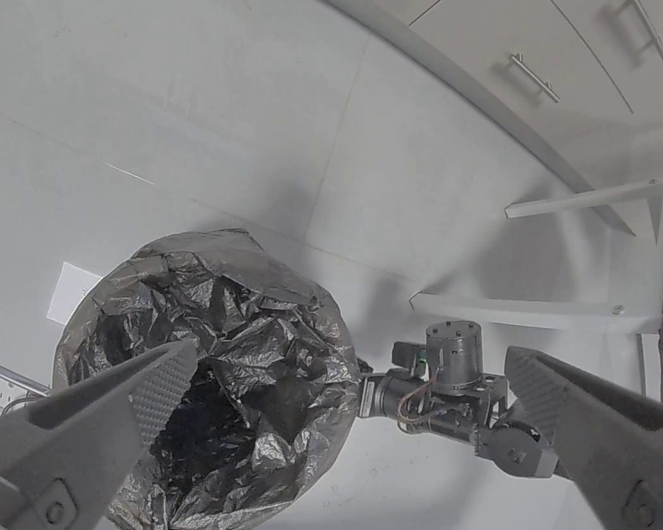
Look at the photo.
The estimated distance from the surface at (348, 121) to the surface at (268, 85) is 15.6 cm.
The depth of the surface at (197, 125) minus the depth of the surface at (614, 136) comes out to -12.2 cm.
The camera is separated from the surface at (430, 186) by 64.9 cm.
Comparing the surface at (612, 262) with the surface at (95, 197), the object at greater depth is the surface at (612, 262).
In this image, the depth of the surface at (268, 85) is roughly 48.5 cm.
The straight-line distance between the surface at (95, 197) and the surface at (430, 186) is 58.5 cm.
